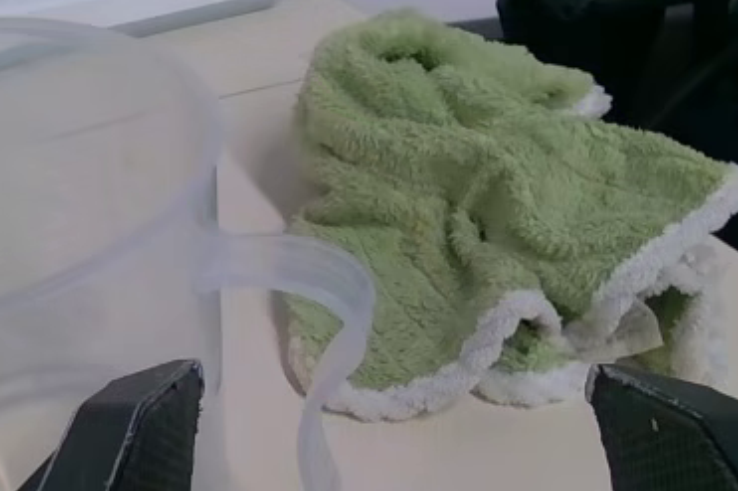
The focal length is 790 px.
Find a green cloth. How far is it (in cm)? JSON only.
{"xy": [528, 233], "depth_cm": 24.2}
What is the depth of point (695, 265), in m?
0.228
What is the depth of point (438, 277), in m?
0.255
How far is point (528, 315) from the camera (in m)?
0.219
